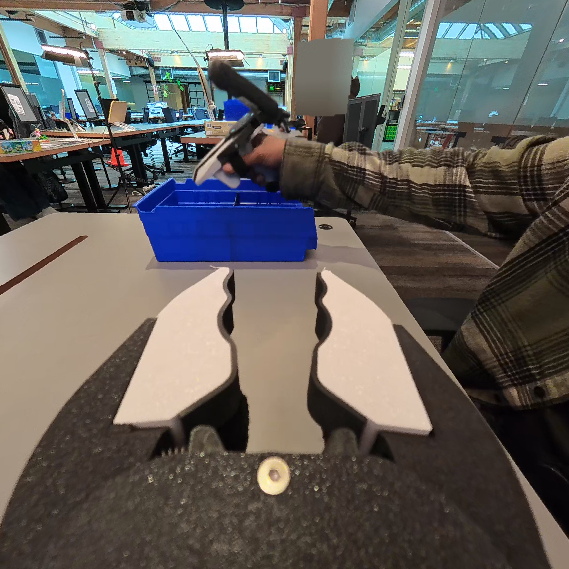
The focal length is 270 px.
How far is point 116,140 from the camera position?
2.825 m

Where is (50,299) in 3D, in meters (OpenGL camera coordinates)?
(-0.332, -0.022, -0.366)

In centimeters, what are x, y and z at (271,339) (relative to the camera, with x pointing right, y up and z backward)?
(-1.7, -6.6, -31.6)

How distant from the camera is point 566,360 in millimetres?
261

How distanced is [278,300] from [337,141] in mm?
1687

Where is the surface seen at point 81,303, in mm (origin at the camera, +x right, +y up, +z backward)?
(-282, -27, -360)

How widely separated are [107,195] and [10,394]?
4002 mm

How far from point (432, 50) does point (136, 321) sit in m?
4.411

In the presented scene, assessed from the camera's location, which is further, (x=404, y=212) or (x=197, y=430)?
(x=404, y=212)

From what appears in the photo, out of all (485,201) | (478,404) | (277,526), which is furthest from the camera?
(485,201)

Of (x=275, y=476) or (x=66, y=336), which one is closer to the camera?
(x=275, y=476)

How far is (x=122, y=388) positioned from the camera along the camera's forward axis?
0.066 metres

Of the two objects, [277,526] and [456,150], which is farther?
[456,150]

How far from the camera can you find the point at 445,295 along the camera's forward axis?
178.3cm

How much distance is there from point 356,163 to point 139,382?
463mm

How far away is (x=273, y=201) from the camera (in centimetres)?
61.8

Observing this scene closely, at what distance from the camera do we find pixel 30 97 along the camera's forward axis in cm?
304.0

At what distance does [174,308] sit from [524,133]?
3297 millimetres

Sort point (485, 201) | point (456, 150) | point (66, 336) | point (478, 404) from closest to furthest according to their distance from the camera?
point (66, 336) < point (478, 404) < point (485, 201) < point (456, 150)

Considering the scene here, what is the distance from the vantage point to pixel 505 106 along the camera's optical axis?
2.543 m

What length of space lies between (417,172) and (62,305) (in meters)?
0.573

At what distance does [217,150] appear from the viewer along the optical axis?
1.442 ft

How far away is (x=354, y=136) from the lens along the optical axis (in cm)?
162.2
